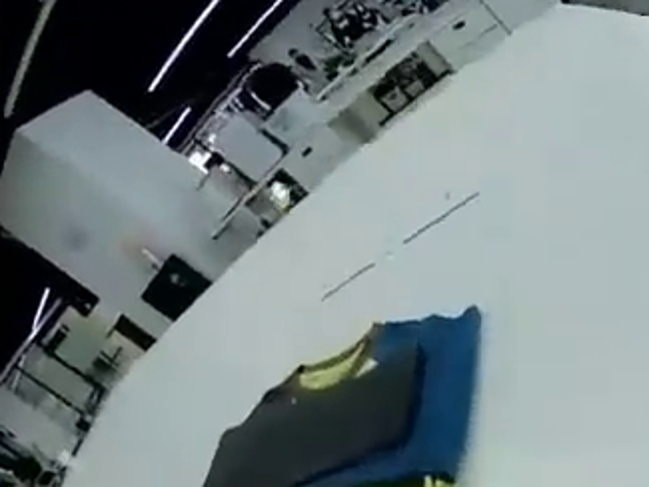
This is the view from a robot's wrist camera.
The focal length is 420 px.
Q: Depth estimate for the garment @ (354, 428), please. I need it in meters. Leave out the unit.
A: 0.32
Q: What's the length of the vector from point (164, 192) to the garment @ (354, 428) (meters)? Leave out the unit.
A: 3.10
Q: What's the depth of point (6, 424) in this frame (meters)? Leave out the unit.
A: 4.39
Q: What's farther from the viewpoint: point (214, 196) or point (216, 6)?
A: point (216, 6)
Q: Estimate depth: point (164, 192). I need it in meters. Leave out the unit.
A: 3.11
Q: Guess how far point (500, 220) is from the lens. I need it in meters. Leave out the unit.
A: 0.42
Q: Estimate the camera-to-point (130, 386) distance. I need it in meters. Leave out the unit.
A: 1.43
